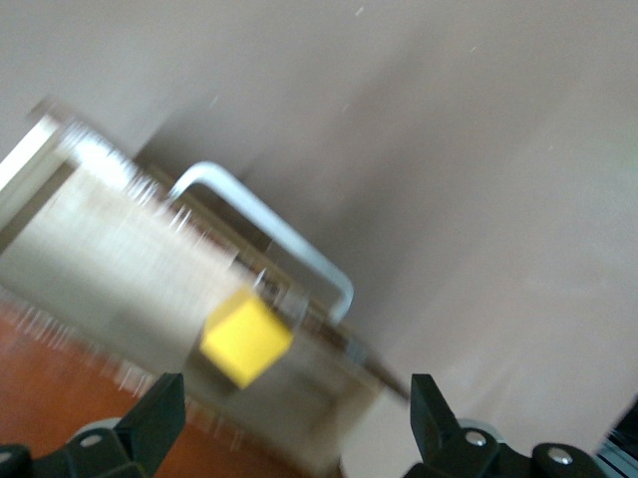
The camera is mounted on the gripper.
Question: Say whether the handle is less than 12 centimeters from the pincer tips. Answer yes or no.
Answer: no

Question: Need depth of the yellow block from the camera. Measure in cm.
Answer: 29.2 centimeters

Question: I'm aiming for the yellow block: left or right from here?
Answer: left

